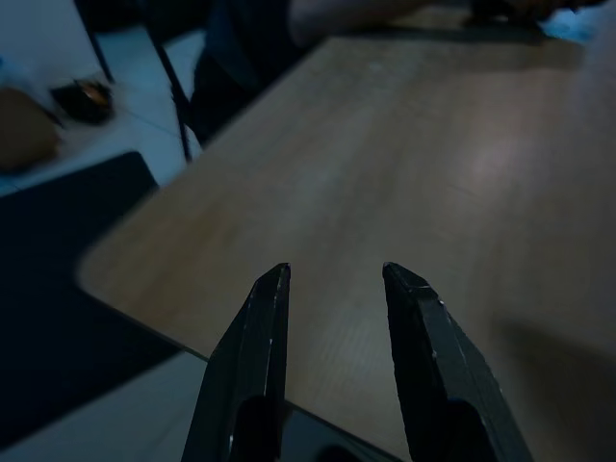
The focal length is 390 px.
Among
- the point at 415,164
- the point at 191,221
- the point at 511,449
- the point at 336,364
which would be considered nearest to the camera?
the point at 511,449

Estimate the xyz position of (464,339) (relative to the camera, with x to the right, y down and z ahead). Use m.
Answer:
(0.031, 0.021, 0.074)

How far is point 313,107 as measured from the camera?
16.33 inches

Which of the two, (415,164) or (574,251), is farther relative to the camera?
(415,164)

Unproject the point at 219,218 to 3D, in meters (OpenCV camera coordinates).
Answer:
(-0.070, -0.011, 0.305)

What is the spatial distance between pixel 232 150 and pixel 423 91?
8.98 inches

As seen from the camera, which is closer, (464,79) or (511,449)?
(511,449)

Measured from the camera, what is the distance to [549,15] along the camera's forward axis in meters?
0.52

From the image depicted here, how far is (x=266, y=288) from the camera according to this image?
0.09m

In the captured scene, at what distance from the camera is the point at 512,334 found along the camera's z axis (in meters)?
0.23

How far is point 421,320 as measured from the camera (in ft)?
0.26

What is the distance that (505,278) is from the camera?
25.8 centimetres

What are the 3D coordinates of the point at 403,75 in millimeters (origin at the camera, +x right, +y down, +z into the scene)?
(116, -189, 458)

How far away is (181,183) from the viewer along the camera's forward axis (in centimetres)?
33.5

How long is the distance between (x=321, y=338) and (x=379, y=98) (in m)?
0.29

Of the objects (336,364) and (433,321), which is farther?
(336,364)

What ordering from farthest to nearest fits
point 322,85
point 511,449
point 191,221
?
point 322,85 → point 191,221 → point 511,449

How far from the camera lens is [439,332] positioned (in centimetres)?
7.5

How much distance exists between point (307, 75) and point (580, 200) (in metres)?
0.32

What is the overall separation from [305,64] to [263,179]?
0.746 feet

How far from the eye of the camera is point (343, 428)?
19.7 cm

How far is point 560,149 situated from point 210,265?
13.11 inches

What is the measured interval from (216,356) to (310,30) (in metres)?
0.57
